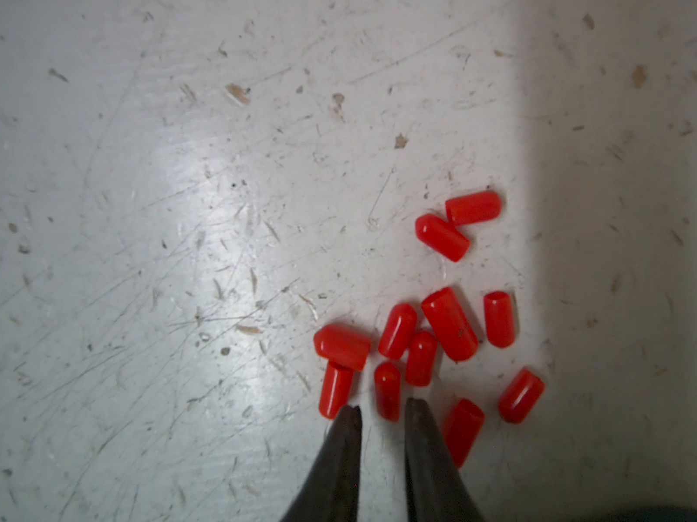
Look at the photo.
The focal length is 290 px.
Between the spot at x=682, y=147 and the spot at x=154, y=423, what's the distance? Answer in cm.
21.1 centimetres
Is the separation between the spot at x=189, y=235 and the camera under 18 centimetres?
yes
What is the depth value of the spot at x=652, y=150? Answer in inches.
3.6 inches
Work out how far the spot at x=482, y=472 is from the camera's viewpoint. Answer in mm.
113 millimetres
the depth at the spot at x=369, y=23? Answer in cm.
9.1 centimetres
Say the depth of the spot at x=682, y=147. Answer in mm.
90 millimetres
